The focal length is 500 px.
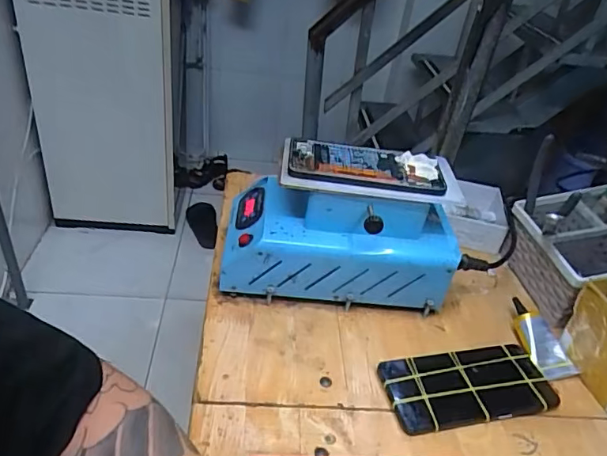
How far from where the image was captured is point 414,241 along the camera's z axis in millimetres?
525

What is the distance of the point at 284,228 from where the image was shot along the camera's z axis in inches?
20.28

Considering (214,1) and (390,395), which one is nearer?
(390,395)

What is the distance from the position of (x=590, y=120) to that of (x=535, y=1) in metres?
0.719

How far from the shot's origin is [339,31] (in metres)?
1.161

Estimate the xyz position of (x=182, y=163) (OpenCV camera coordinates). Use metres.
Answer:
(-0.574, -0.307, 2.370)

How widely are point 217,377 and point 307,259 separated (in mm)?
144

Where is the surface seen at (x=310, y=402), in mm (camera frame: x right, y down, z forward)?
(6, 157, 449)

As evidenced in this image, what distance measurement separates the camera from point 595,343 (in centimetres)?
48.5

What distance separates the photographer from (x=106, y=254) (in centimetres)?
186.4

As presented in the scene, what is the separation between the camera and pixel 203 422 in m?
0.420

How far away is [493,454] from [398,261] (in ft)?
0.631

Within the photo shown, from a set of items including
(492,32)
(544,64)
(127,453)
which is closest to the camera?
(127,453)

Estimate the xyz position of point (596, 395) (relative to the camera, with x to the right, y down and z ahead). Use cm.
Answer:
(28.4, 16.2, 48.3)

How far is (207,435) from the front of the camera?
411 millimetres

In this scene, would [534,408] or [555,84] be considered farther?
[555,84]

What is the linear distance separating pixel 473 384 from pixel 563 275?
0.171 metres

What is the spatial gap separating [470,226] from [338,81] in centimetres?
74.7

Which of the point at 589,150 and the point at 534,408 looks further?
the point at 589,150

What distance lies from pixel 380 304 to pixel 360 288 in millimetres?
36

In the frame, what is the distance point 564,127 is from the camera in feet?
5.544

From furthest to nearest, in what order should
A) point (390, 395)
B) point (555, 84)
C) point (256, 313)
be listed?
point (555, 84), point (256, 313), point (390, 395)

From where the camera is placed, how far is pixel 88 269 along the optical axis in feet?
6.053
